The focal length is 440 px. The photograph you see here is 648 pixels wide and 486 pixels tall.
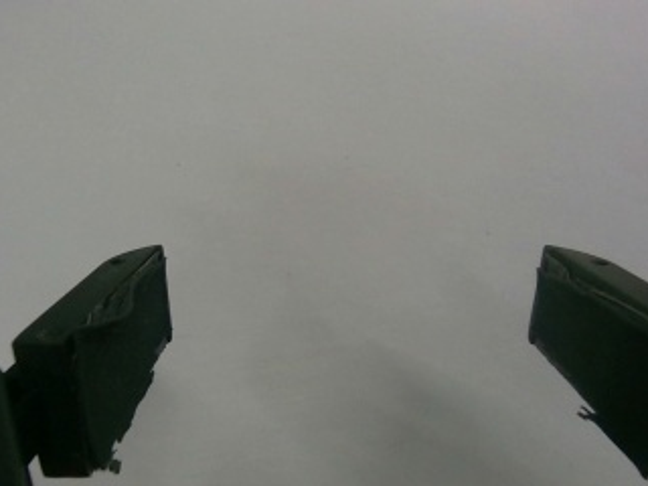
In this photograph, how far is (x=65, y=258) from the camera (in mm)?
138

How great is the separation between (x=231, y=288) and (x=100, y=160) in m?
0.07

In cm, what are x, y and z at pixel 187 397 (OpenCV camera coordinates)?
(-3.7, 4.2, 11.9)

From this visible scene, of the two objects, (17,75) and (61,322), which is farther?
(17,75)

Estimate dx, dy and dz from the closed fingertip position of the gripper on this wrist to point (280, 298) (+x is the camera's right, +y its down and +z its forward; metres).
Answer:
(-0.019, 0.011, 0.025)

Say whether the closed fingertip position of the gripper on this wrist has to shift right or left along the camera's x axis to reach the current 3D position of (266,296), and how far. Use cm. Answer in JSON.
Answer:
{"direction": "left", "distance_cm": 2.4}

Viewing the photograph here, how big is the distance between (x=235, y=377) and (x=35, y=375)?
0.223ft

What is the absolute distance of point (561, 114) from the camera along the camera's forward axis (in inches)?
7.92

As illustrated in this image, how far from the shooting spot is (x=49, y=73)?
184 mm

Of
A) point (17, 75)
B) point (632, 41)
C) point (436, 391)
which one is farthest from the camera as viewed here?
point (632, 41)

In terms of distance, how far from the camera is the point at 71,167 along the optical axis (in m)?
0.16

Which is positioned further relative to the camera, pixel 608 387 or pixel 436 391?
pixel 436 391

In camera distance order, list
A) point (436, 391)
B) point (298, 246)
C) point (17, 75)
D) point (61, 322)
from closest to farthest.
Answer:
point (61, 322)
point (436, 391)
point (298, 246)
point (17, 75)

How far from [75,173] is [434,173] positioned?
134 mm

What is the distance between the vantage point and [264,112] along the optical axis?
18.3cm

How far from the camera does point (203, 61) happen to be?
0.645 feet

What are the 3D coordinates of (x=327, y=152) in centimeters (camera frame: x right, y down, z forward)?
(0.1, -3.5, 17.4)

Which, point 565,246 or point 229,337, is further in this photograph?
point 565,246

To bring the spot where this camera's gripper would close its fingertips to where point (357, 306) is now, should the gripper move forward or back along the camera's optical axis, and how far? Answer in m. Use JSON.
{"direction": "forward", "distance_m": 0.027}

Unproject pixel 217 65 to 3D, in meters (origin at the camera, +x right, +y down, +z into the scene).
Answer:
(-0.048, -0.080, 0.196)

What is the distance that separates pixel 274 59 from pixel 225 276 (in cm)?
11.4

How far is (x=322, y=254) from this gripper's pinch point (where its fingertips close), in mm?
36

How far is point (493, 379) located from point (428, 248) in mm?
47

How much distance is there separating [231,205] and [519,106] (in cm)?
13.8

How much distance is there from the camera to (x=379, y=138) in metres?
0.18

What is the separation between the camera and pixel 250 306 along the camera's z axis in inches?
5.34

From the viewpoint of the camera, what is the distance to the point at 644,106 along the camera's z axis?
21.1cm
